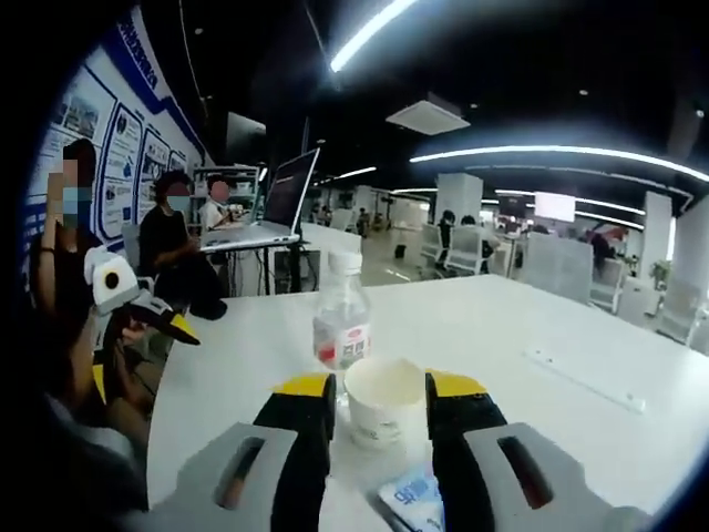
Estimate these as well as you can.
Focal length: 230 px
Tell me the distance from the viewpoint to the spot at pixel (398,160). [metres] Maybe 4.906 m.
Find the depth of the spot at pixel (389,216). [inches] Depth: 205.0 in.
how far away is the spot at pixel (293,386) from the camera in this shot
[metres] Somewhere near 0.086 m.
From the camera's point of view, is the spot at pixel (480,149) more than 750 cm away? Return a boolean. False
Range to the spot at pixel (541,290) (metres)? The camera is 0.807 m from the spot at pixel (541,290).
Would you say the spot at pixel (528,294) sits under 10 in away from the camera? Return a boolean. False
